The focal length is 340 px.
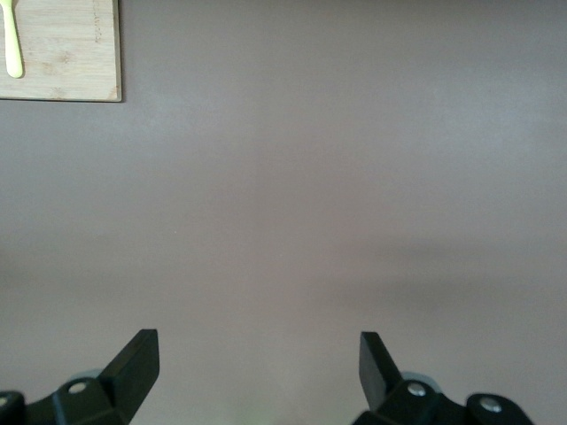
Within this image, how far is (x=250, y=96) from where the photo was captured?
56.7cm

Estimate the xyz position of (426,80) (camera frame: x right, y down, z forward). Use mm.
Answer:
(232, -221, 562)

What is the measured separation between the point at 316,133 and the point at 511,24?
1.170 ft

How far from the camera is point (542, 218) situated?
601mm

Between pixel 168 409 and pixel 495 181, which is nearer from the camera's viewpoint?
pixel 495 181

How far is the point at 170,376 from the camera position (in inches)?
25.70

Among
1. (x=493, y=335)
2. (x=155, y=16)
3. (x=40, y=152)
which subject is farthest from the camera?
(x=493, y=335)

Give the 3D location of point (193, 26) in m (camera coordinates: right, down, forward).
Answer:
(-0.149, -0.303, 0.548)

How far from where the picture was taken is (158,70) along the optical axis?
0.560m

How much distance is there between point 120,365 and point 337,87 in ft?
1.755

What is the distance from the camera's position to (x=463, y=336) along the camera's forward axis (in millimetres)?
638

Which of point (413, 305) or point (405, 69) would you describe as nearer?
point (405, 69)

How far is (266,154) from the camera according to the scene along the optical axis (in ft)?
1.912

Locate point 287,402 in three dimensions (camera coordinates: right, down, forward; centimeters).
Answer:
(0.3, 36.7, 66.2)

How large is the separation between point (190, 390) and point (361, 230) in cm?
44.8

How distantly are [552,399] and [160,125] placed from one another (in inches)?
35.06

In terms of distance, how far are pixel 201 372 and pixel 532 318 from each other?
2.063 ft

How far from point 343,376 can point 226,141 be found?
48.8 centimetres

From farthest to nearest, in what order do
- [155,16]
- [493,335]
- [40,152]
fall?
[493,335]
[40,152]
[155,16]

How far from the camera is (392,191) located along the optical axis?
593mm

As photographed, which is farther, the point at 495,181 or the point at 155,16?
the point at 495,181

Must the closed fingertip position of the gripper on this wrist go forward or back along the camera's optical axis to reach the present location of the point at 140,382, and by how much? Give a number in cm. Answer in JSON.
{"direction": "back", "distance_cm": 3.2}

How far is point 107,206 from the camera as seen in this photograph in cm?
59.8

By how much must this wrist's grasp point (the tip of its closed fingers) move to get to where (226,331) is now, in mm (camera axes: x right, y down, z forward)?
(-100, 160, 473)

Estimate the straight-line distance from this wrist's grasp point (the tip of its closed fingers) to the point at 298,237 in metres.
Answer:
0.445

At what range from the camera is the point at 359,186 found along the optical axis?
0.592 meters

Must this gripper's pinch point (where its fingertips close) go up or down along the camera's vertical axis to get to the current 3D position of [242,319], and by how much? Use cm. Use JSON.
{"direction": "down", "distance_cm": 13.5}
